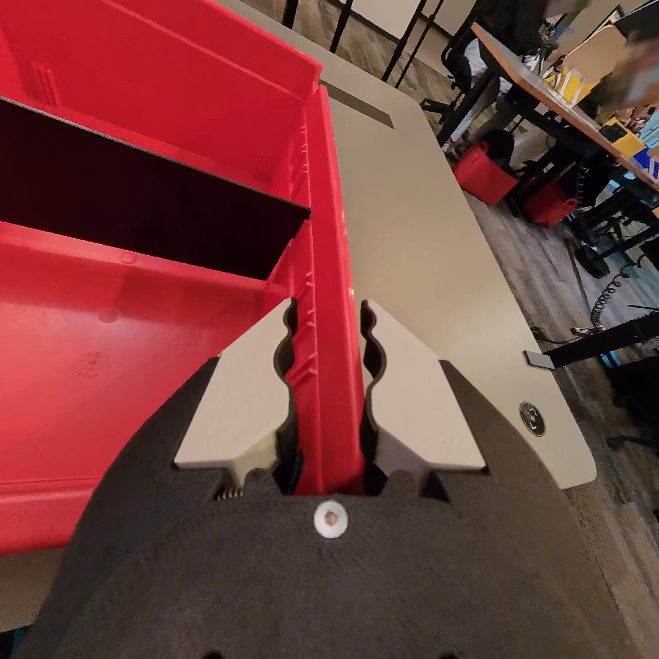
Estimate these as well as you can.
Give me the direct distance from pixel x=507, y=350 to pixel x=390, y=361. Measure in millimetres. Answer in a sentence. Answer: My estimate is 296 millimeters.
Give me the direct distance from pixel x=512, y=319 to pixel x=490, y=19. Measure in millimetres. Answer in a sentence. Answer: My estimate is 3002 millimeters.
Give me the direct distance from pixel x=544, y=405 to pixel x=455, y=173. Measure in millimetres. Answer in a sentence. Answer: My estimate is 2653 millimeters.
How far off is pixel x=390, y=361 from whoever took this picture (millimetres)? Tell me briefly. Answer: About 92 millimeters from the camera.
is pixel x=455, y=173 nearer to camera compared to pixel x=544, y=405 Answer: No
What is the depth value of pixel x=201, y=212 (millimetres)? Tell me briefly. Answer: Around 158 millimeters.
